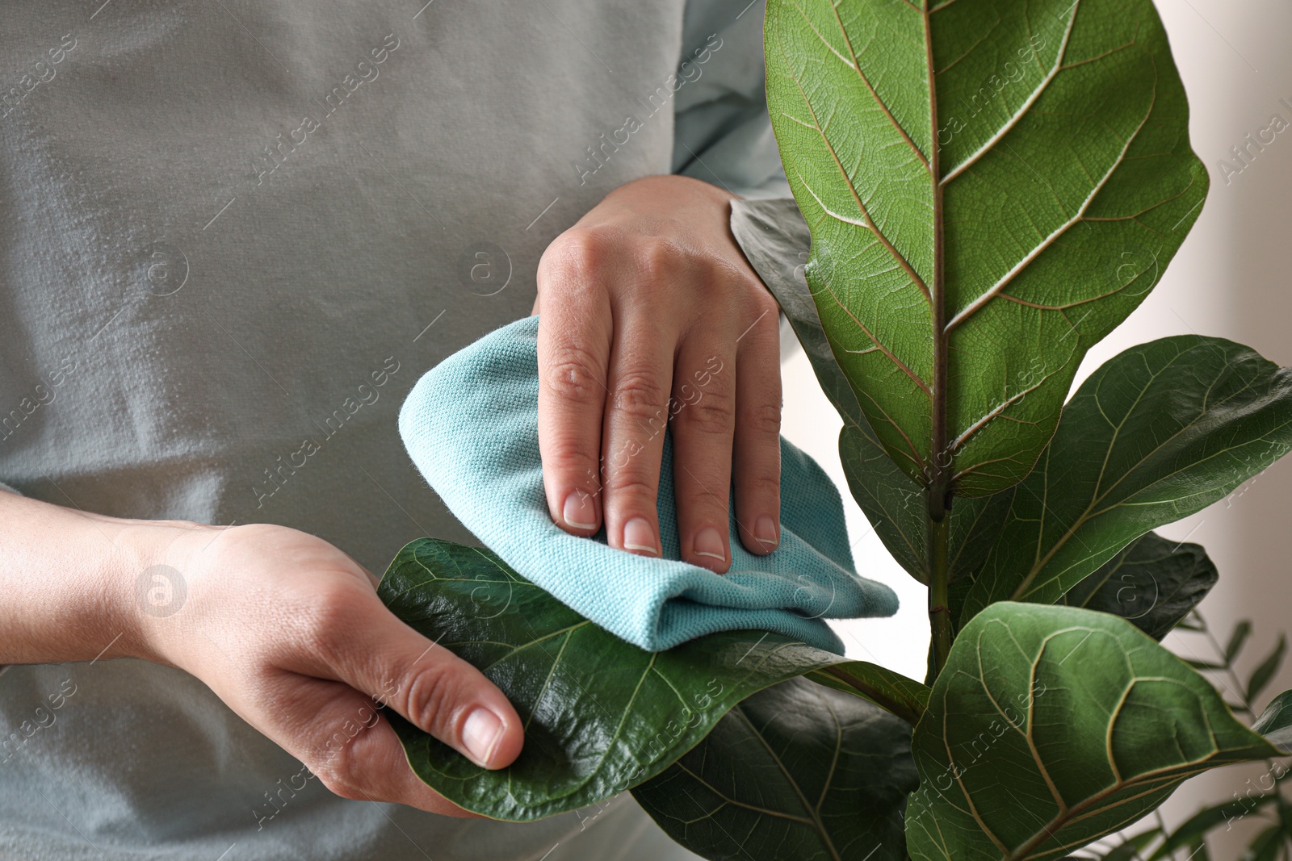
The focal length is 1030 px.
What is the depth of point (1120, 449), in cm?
38.5
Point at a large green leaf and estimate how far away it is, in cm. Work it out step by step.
Pixel: (579, 686)
Edges: (378, 593), (916, 716)
Apparent size = √((916 - 378)² + (716 - 593)²) = 552 px
Actual size ≈ 16.6 cm
Distance = focal length · actual size / apparent size = 1030 · 16.6 / 552 = 31.0 cm
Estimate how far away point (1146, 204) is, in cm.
29.7
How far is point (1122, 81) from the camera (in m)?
0.281
